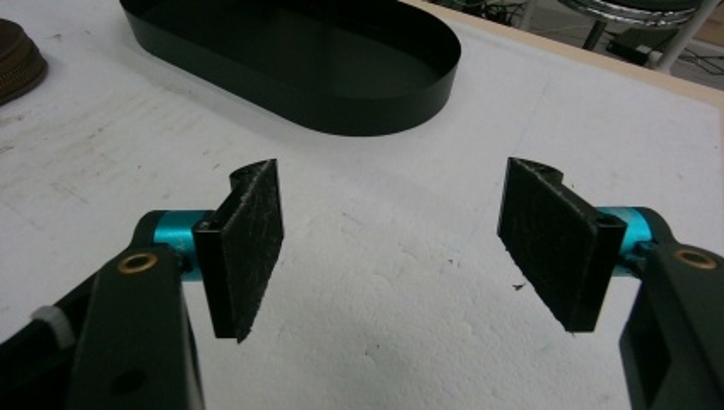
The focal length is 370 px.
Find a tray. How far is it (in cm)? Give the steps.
Position in the image: (345, 64)
Endpoints: (185, 68), (455, 68)
Size in the image = 455 − 185 = 270 px
Real size ≈ 20.5 cm
Distance from the camera = focal length × real size / size in the image = 370 × 20.5 / 270 = 28.1 cm
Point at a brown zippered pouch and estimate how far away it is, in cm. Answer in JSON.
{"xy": [23, 65], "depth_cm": 25.4}
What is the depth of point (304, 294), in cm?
17.0
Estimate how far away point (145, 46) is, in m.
0.295
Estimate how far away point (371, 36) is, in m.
0.335
